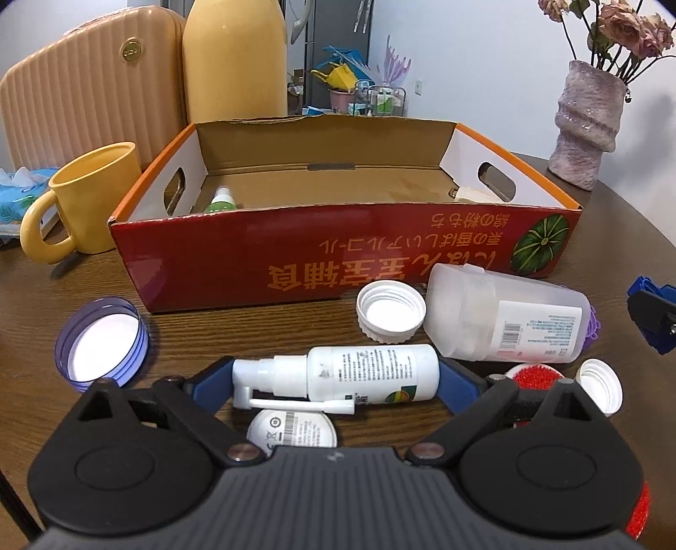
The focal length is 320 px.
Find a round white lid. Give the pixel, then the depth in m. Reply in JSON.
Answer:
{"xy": [292, 432], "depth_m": 0.128}

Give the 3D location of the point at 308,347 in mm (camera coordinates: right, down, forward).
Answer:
(-16, 37, 176)

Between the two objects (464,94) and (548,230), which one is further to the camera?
(464,94)

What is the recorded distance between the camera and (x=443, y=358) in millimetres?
132

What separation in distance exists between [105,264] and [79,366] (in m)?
0.109

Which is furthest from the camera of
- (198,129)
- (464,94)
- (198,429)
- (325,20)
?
(325,20)

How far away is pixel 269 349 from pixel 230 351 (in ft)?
0.074

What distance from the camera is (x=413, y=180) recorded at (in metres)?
0.357

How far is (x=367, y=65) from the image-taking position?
2314 millimetres

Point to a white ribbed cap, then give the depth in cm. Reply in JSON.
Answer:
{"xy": [391, 312], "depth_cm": 18.0}

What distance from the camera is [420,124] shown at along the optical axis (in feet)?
1.137

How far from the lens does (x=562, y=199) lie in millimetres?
208

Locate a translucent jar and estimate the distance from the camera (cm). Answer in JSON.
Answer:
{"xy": [507, 315], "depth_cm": 12.3}

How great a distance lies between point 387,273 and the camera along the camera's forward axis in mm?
195

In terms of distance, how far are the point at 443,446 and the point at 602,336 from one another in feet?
0.747

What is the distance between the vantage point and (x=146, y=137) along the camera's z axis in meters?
0.315

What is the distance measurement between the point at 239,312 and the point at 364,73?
2280 mm

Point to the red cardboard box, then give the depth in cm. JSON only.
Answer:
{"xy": [338, 250], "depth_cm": 17.5}

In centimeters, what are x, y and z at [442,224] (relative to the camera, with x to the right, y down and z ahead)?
(6.2, -3.3, 17.5)

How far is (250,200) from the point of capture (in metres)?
0.300

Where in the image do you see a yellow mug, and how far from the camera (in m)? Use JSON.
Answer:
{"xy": [93, 199], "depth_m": 0.200}

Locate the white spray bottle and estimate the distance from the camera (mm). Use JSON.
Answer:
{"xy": [355, 378], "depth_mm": 129}

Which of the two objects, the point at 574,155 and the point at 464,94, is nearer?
the point at 574,155
